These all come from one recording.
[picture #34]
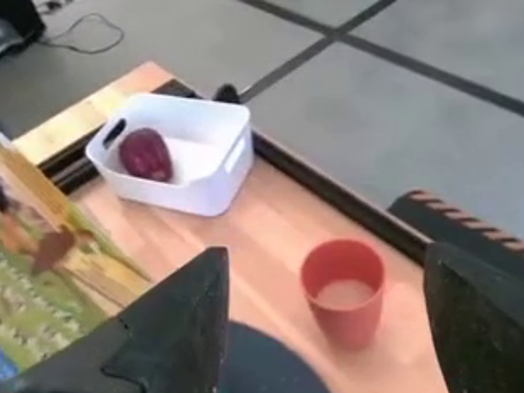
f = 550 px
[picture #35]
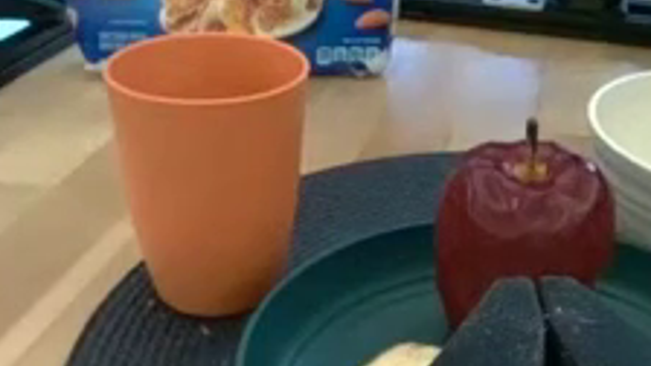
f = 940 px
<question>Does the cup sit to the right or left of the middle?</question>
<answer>Left</answer>
